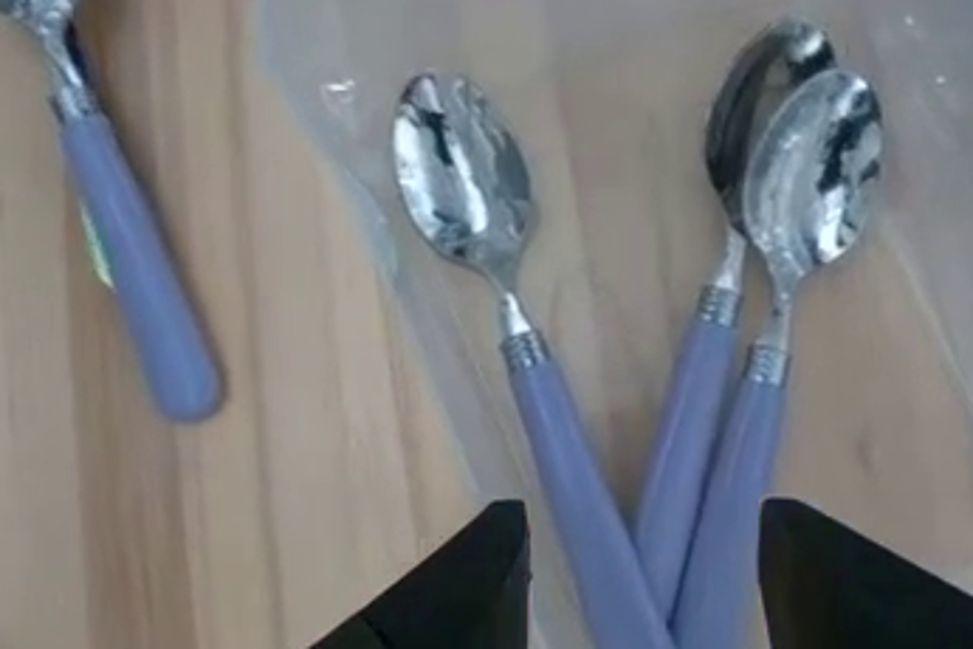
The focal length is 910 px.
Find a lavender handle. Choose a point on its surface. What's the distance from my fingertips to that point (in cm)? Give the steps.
Where the fingertips would meet: at (659, 529), depth ≈ 10.9 cm
Lavender handle: at (148, 289), depth ≈ 24.3 cm
Forward = object depth - fingertip depth = 24.3 - 10.9 = 13.4 cm
Right of the fingertips ≈ -12.4 cm
Down from the fingertips ≈ -4.1 cm
Total distance = √(forward² + right² + down²) = √(13.4² + (-12.4)² + (-4.1)²) = 18.7 cm
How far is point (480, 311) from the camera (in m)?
0.251
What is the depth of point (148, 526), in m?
0.244
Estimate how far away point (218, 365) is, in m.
0.249
